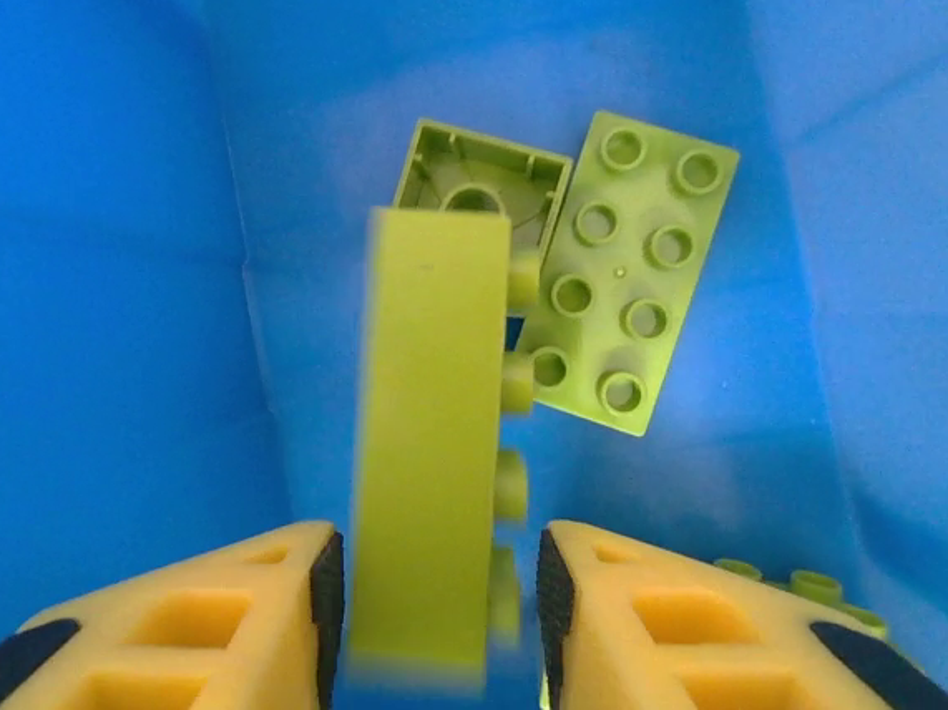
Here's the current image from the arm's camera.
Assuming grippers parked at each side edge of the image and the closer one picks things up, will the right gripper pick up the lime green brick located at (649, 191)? yes
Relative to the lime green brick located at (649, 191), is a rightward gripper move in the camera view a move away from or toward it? toward
